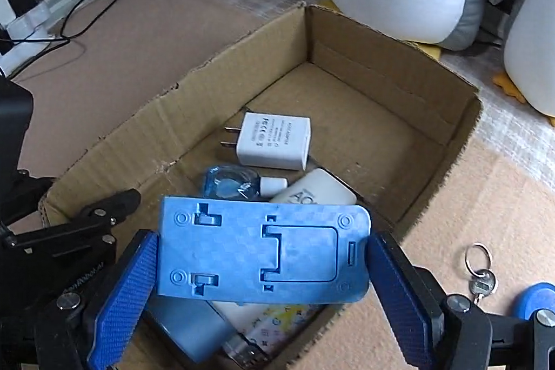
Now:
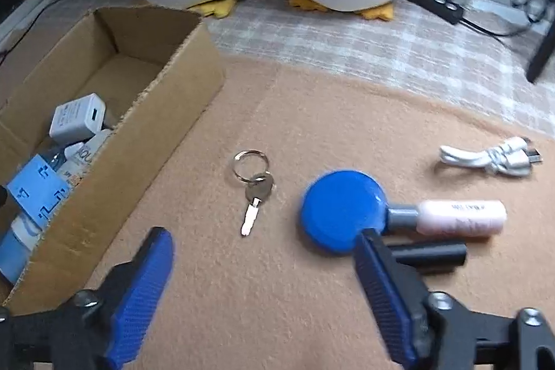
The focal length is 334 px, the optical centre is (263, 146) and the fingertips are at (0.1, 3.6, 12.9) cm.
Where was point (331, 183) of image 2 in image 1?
[539, 294]
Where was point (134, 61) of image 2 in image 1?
[334, 81]
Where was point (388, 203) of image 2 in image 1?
out of view
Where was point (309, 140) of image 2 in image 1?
[518, 244]
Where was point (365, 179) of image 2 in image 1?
out of view
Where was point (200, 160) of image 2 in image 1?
[432, 241]
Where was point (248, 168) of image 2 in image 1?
[474, 261]
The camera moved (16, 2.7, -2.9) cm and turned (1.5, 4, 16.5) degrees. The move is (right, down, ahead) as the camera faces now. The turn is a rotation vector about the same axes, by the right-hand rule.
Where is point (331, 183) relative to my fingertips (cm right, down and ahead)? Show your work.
Match in image 1: (539, 294)
Lens distortion: too large to triangulate
Depth by eye ≈ 19.2 cm
Right of the camera = (x - centre x) × depth / focal length = (331 - 263) × 19.2 / 334 = 3.9 cm
Down from the camera = (y - centre y) × depth / focal length = (183 - 146) × 19.2 / 334 = 2.1 cm
Offset = (right, down, depth) - fingertips = (3.9, 2.1, 19.2) - (0.1, 3.6, 12.9) = (3.8, -1.5, 6.3) cm
Between the fingers? no
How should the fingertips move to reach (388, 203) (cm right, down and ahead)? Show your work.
Match in image 1: out of view, so can't triangulate
Depth by eye ≈ 17.7 cm
Right of the camera ≈ 7.1 cm
Down from the camera ≈ 3.2 cm
Offset = (right, down, depth) - fingertips = (7.1, 3.2, 17.7) - (0.1, 3.6, 12.9) = (7.0, -0.4, 4.8) cm
Between the fingers? no
